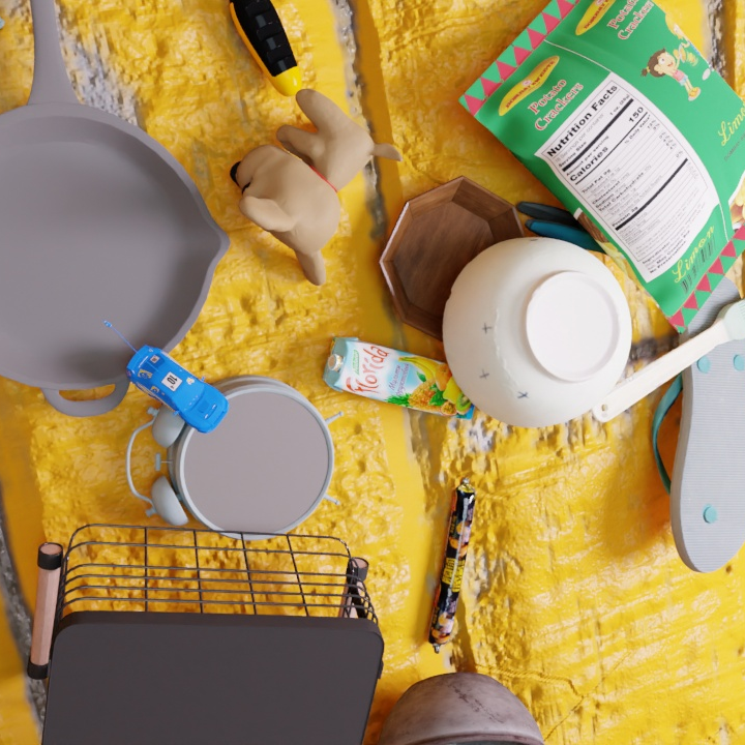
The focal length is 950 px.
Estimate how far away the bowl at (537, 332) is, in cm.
73.2
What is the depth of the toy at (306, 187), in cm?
67.9
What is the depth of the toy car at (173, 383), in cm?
64.8
